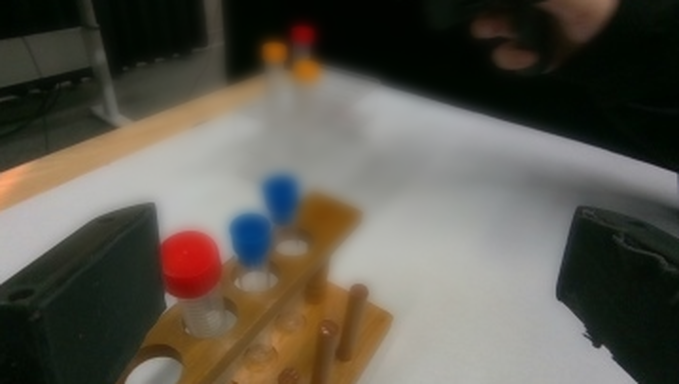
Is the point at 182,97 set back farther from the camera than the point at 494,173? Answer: Yes
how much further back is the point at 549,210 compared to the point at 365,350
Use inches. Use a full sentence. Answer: Behind the point at 365,350, at a greater camera distance, sits the point at 549,210, by 6.5 inches.
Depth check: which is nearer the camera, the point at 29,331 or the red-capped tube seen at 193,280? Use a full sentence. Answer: In this photo, of the point at 29,331 and the red-capped tube seen at 193,280, the one closer to the camera is the point at 29,331.
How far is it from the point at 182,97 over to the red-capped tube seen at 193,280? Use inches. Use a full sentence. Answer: As the crow flies, the point at 182,97 to the red-capped tube seen at 193,280 is 84.1 inches.
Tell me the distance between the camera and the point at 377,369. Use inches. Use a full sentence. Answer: Measured from the camera, the point at 377,369 is 9.8 inches away.
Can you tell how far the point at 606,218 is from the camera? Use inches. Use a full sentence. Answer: Looking through the camera, the point at 606,218 is about 3.1 inches away.
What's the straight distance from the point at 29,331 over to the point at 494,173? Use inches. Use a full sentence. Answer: A straight line from the point at 29,331 to the point at 494,173 would be 18.2 inches long.
